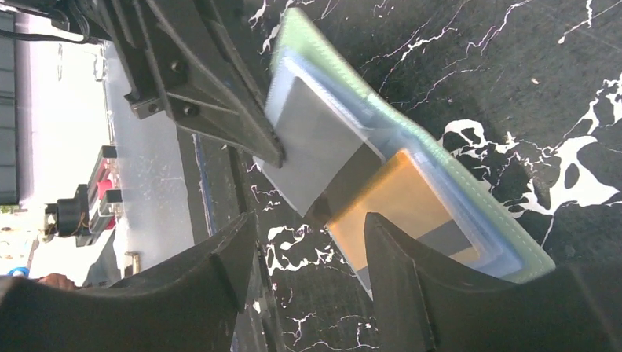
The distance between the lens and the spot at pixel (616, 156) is 12.6 cm.
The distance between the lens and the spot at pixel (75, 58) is 82.9 cm.
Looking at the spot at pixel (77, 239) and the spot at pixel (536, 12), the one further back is the spot at pixel (77, 239).
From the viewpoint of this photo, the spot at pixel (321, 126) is 15.5 cm away.
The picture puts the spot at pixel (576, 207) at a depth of 13.5 cm.
